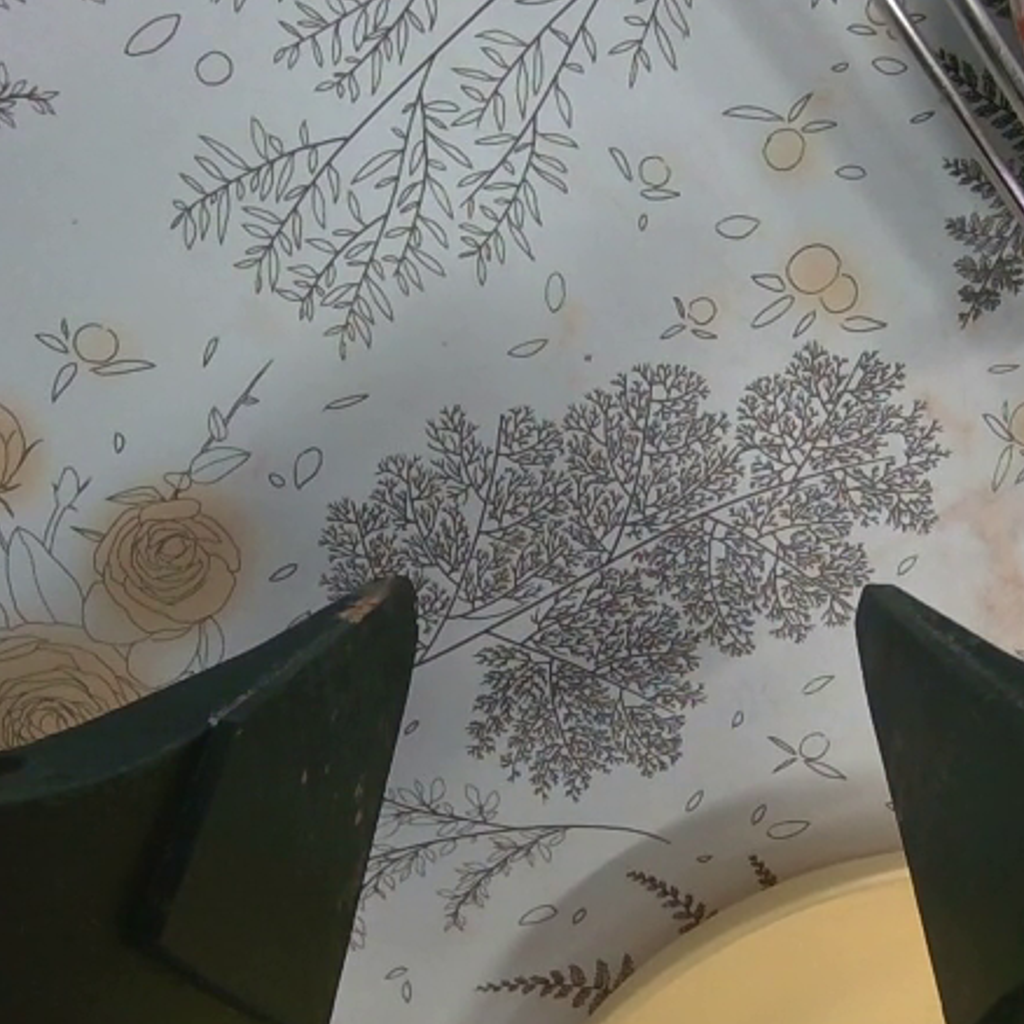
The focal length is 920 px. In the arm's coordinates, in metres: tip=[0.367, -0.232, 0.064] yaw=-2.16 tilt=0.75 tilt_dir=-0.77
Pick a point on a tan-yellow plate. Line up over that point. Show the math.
Tan-yellow plate: at (819, 962)
Spot straight below the gripper: (603, 549)
Error right in the picture ≈ 0.049 m
Error up in the picture ≈ -0.098 m
Picture right, in the arm's axes = (cos(yaw), sin(yaw)) = (cos(-2.16), sin(-2.16)) = (-0.556, -0.831)
Picture up, in the arm's axes = (-sin(yaw), cos(yaw)) = (0.831, -0.556)
Move = error right × picture right + error up × picture up = 0.049 × (-0.556, -0.831) + (-0.098) × (0.831, -0.556) = (-0.109, 0.014) m
New position = tip + move = (0.367, -0.232) + (-0.109, 0.014) = (0.258, -0.218) m
Length of the move = √((-0.109)² + 0.014²) = 0.110 m
Lined up already (within 0.02 m)? 0.110 ≥ 0.02, so no
